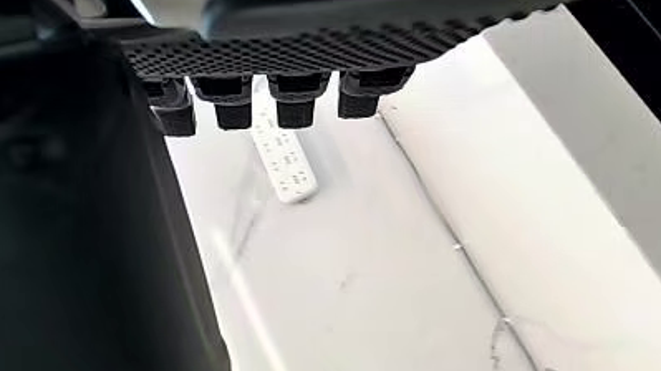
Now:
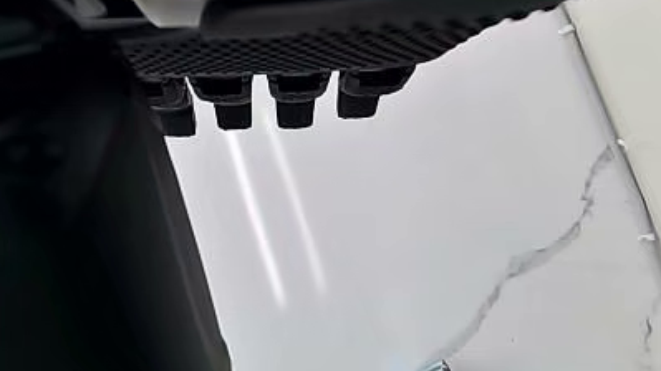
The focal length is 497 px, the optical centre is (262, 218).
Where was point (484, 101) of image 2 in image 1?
[416, 294]
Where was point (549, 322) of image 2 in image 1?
out of view
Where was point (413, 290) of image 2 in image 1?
out of view
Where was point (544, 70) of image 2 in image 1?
[450, 271]
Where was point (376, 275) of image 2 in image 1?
out of view
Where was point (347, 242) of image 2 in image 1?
out of view
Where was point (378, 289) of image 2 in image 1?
out of view
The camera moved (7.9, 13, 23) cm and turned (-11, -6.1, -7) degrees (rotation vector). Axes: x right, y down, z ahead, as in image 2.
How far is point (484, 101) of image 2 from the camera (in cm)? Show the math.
Match in image 1: (416, 294)
Lens distortion: small
Without the rotation = (416, 294) rotated by (11, 6.1, 7) degrees = (468, 221)
Shift in y = 221 - 101 = 120 px
Pixels from centre = 221 - 218 = 3 px
Depth = (focal length * move down - pixels from centre * move ahead) / shift = (497 * 13 - 3 * 23) / 120 = (6461 - 69) / 120 = 6392 / 120 = 53.3 cm
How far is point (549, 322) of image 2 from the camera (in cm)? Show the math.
Match in image 1: out of view, so can't triangulate
Depth by eye ≈ 49.9 cm
